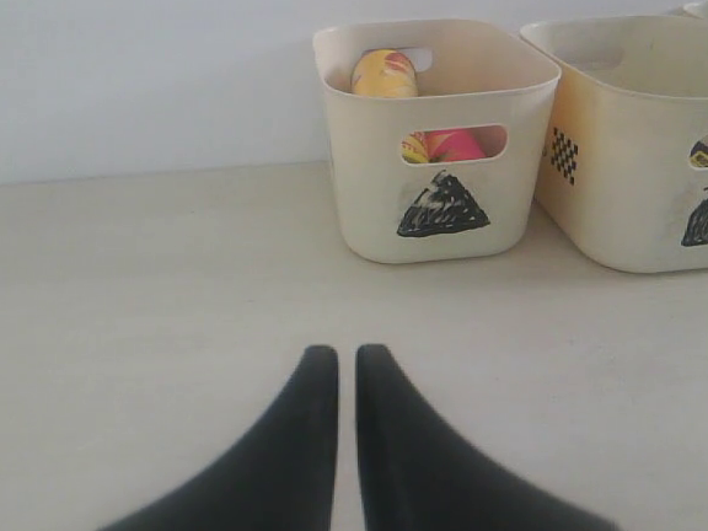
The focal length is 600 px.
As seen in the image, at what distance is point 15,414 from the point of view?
1.234 feet

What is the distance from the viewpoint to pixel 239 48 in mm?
616

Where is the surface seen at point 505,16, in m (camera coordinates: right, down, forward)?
(0.161, -0.264, 0.641)

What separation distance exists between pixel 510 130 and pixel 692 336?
190 millimetres

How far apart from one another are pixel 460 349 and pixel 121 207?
36.8 cm

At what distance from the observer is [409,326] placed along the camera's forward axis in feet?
1.455

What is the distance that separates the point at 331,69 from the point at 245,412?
1.181 ft

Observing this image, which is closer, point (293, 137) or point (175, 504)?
point (175, 504)

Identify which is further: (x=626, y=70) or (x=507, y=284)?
(x=626, y=70)

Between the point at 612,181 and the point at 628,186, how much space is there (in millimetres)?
13

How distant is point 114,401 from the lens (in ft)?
1.263

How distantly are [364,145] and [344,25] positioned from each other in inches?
8.41

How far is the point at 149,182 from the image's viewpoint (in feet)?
2.102

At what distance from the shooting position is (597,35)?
635mm

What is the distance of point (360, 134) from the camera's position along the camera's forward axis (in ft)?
1.452

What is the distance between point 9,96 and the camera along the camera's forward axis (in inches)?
24.16

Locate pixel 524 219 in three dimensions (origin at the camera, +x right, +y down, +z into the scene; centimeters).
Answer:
(14.3, -3.9, 50.9)

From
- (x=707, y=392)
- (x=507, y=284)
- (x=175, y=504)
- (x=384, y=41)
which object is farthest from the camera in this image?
(x=384, y=41)

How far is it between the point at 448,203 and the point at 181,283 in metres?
0.223

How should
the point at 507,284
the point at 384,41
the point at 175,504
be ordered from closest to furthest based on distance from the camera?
1. the point at 175,504
2. the point at 507,284
3. the point at 384,41

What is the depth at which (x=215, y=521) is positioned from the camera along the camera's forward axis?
6.4 centimetres

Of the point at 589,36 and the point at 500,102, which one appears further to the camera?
the point at 589,36

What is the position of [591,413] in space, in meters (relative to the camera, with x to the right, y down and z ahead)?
(0.144, 0.089, 0.372)
